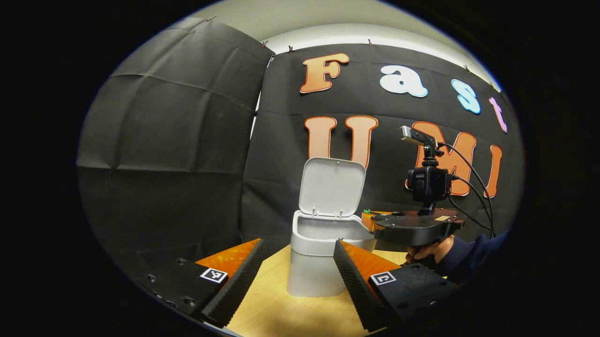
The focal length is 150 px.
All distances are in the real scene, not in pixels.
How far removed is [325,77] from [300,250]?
0.945m

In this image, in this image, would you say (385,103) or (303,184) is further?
(385,103)

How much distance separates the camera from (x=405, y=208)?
53.8 cm

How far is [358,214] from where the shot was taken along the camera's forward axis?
63.6 centimetres

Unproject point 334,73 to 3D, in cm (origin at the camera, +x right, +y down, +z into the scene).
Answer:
(19.7, -64.6, 69.4)

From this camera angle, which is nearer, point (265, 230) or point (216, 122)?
point (216, 122)

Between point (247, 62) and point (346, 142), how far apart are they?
82.0 centimetres

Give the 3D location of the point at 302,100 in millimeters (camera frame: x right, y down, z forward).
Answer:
(10, -458, 783)

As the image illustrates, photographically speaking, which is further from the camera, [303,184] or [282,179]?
[282,179]

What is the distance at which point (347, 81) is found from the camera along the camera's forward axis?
25.92 inches

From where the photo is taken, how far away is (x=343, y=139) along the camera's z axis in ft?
2.209

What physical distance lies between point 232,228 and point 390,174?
2.832 ft

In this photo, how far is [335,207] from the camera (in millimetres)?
505

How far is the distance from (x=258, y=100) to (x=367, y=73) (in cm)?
68.6

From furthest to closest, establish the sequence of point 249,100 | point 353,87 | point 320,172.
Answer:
point 249,100 > point 353,87 > point 320,172

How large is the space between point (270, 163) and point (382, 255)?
0.830m

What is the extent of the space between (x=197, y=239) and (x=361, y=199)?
0.809 metres

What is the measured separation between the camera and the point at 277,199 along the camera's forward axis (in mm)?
793

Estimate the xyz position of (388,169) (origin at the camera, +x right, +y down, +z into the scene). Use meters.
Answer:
(0.373, -0.004, 0.564)

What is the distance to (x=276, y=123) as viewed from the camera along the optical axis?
802 millimetres

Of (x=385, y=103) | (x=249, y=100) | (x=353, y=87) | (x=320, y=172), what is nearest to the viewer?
(x=320, y=172)

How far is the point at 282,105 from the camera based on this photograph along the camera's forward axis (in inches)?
32.24

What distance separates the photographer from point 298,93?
797mm
